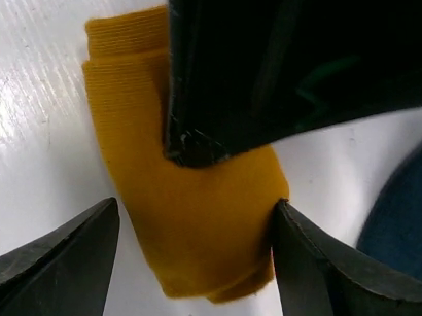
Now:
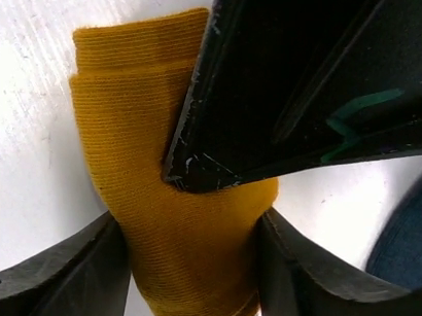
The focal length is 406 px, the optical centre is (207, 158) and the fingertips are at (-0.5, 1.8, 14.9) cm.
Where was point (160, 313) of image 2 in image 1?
[160, 278]
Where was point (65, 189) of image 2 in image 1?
[64, 169]
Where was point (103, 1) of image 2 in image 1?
out of view
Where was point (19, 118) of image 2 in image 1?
[20, 103]
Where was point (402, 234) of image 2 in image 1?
[389, 212]
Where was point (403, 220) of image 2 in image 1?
[390, 199]
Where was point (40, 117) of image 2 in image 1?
[40, 102]
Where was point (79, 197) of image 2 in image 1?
[78, 175]
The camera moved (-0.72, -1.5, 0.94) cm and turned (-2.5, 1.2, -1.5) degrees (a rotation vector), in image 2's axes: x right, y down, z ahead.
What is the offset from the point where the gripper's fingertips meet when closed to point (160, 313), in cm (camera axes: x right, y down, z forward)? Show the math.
In image 1: (160, 278)
Lens distortion: small
With the camera's turn undone = (160, 278) rotated by (2.5, -1.2, 1.5) degrees = (149, 258)
Disparity in y = 258 - 313 = -55 px
Pixels from centre = 258 - 158 = 100 px
Depth = (focal length * move down - pixels from centre * move ahead) / disparity = (406 * (-1.5) - 100 * 0.94) / (-55) = (-609 - 94) / (-55) = -703 / (-55) = 12.8 cm
Right of the camera = (x - centre x) * depth / focal length = (160 - 207) * 12.8 / 406 = -1.5 cm
Down from the camera = (y - centre y) * depth / focal length = (313 - 158) * 12.8 / 406 = 4.9 cm
From the fingertips = (right, down, depth) - fingertips = (-1.5, 4.9, 12.8) - (-0.5, 1.8, 14.9) = (-1.0, 3.1, -2.1) cm
Would closing now pinch that exact spot? maybe
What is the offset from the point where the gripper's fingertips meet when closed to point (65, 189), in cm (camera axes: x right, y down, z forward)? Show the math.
In image 1: (64, 169)
Lens distortion: small
With the camera's turn undone = (64, 169) rotated by (2.5, -1.2, 1.5) degrees = (54, 147)
Disparity in y = 147 - 189 = -42 px
Pixels from centre = 147 - 158 = -11 px
Depth = (focal length * move down - pixels from centre * move ahead) / disparity = (406 * (-1.5) - (-11) * 0.94) / (-42) = (-609 - (-10.34)) / (-42) = -598.66 / (-42) = 14.3 cm
Right of the camera = (x - centre x) * depth / focal length = (65 - 207) * 14.3 / 406 = -5.0 cm
Down from the camera = (y - centre y) * depth / focal length = (189 - 158) * 14.3 / 406 = 1.1 cm
From the fingertips = (right, down, depth) - fingertips = (-5.0, 1.1, 14.3) - (-0.5, 1.8, 14.9) = (-4.5, -0.7, -0.6) cm
Would closing now pinch that exact spot? maybe
